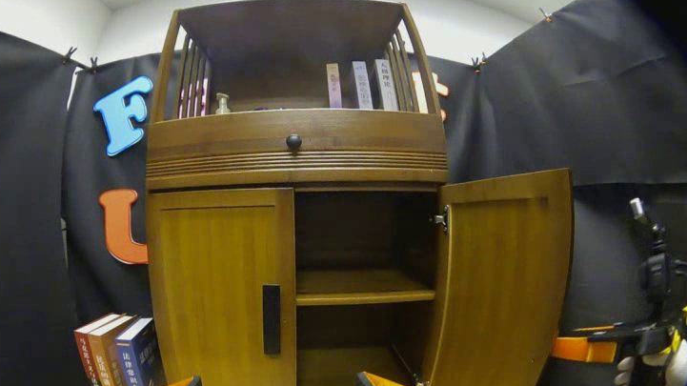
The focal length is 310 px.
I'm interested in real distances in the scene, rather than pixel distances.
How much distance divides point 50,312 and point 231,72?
1.110 m

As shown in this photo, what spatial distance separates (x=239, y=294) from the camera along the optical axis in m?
0.467

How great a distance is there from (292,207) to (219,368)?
375 millimetres

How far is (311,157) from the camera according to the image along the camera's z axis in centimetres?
51.1

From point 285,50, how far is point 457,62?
872 millimetres

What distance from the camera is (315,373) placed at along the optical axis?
2.261 feet

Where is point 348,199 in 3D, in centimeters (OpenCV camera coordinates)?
(1.5, 2.2, 90.1)

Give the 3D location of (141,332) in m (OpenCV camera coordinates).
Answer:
(-0.422, 0.323, 0.474)

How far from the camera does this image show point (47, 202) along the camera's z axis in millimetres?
681

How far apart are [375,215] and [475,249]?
467 millimetres

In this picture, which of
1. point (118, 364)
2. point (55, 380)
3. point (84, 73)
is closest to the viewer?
point (118, 364)

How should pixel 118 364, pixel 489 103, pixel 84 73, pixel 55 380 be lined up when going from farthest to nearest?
pixel 489 103 > pixel 84 73 > pixel 55 380 > pixel 118 364

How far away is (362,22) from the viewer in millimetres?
694

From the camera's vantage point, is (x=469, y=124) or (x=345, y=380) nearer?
(x=345, y=380)

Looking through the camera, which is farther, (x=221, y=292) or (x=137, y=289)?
(x=137, y=289)

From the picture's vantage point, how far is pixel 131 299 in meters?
0.807

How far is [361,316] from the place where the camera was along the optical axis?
2.855ft

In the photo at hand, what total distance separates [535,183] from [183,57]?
777 mm

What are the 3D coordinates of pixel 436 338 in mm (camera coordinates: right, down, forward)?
(190, 297, 497)

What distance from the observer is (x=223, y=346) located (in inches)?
17.82

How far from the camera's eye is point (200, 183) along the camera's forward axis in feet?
1.570

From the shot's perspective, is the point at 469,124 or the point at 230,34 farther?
the point at 469,124

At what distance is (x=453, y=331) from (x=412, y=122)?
428 mm
